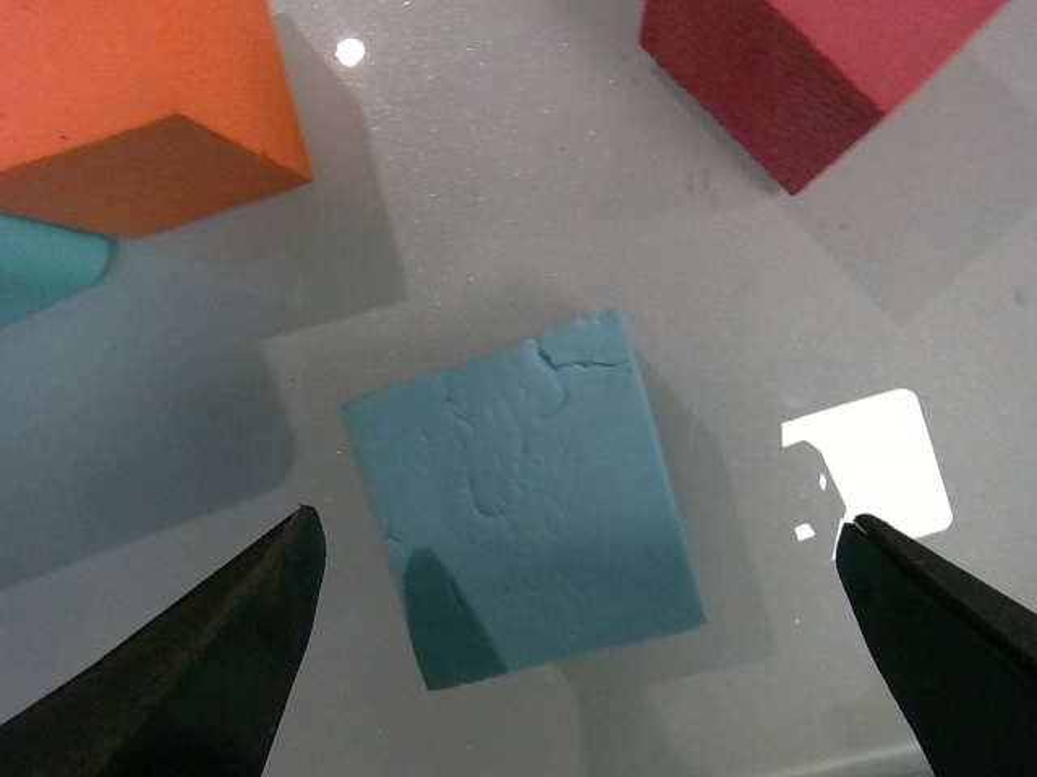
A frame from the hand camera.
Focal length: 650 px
**Filling the blank in 'the light-blue block near 520,484 is to the ___ of the dark red block near 810,63', which word makes it true, right or left?**
left

**If the light-blue block near 520,484 and the dark red block near 810,63 got mixed up and traded places, where would the light-blue block near 520,484 sit relative to the dark red block near 810,63 afterward, right or left?**
right

